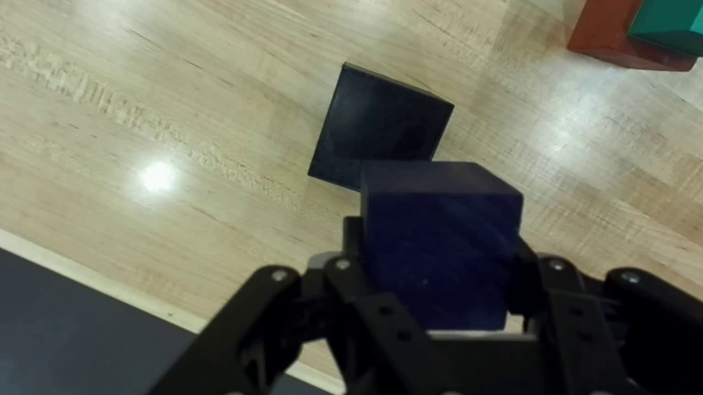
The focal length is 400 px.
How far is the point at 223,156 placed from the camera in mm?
308

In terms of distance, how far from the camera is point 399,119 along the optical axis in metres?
0.23

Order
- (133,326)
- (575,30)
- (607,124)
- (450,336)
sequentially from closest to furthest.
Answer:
(450,336) → (575,30) → (607,124) → (133,326)

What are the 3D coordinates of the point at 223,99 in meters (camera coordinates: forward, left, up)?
(0.293, 0.094, 0.072)

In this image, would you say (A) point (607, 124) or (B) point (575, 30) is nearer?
(B) point (575, 30)

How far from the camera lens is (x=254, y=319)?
9.6 centimetres

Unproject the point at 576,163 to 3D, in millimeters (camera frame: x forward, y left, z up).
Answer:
(302, -168, 26)

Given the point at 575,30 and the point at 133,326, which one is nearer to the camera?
the point at 575,30

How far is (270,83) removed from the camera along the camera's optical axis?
0.29 metres

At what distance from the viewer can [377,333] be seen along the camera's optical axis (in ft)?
0.28

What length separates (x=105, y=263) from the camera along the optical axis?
1.119 feet

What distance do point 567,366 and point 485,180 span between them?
0.08 meters

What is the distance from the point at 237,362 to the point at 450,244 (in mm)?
76

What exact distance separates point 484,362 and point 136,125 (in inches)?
11.83

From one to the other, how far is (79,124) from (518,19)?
0.32m

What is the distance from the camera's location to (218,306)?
35.3 cm

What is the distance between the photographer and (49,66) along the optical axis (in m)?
0.29

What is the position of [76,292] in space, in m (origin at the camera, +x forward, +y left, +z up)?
(0.354, 0.243, -0.083)

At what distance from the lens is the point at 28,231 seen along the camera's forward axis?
333 mm

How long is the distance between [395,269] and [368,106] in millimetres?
118

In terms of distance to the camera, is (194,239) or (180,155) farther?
(194,239)

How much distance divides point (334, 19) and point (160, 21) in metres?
0.12

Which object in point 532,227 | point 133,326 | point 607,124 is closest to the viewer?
point 607,124
